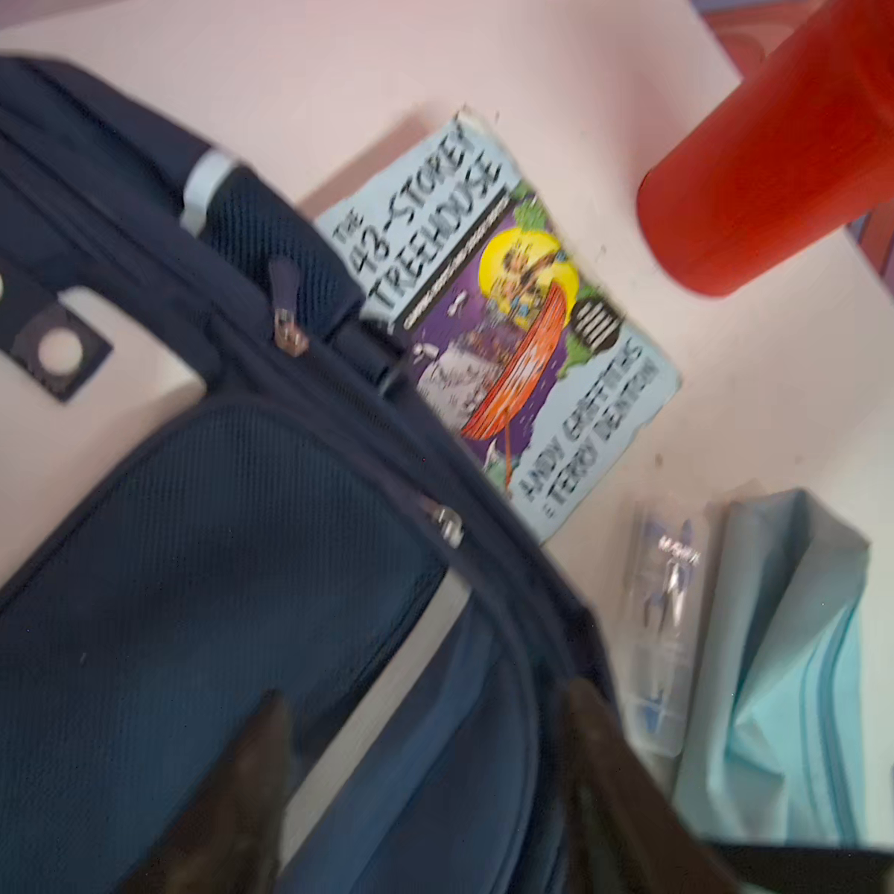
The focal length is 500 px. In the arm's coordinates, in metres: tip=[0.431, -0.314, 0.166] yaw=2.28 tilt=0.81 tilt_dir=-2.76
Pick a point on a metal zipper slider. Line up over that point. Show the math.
Metal zipper slider: at (284, 277)
Going straight down, the gripper lands at: (300, 651)
Gap right in the image ≈ -0.023 m
Gap up in the image ≈ 0.133 m
Image right, in the arm's axes = (cos(yaw), sin(yaw)) = (cos(2.28), sin(2.28)) = (-0.651, 0.759)
Image up, in the arm's axes = (-sin(yaw), cos(yaw)) = (-0.759, -0.651)
Move = gap right * image right + gap up * image up = -0.023 * (-0.651, 0.759) + 0.133 * (-0.759, -0.651) = (-0.086, -0.104) m
Goal = tip + move = (0.431, -0.314) + (-0.086, -0.104) = (0.345, -0.418) m
Distance to move = sqrt((-0.086)^2 + (-0.104)^2) = 0.135 m
Lined up already (within 0.02 m)? 0.135 >= 0.02, so no
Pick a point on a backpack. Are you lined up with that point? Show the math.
Backpack: at (81, 492)
Going straight down, the gripper lands at: (300, 651)
Gap right in the image ≈ -0.082 m
Gap up in the image ≈ 0.053 m
Image right, in the arm's axes = (cos(yaw), sin(yaw)) = (cos(2.28), sin(2.28)) = (-0.651, 0.759)
Image up, in the arm's axes = (-sin(yaw), cos(yaw)) = (-0.759, -0.651)
Move = gap right * image right + gap up * image up = -0.082 * (-0.651, 0.759) + 0.053 * (-0.759, -0.651) = (0.013, -0.097) m
Goal = tip + move = (0.431, -0.314) + (0.013, -0.097) = (0.444, -0.411) m
Distance to move = sqrt(0.013^2 + (-0.097)^2) = 0.098 m
Lined up (within 0.02 m)? 0.098 >= 0.02, so no
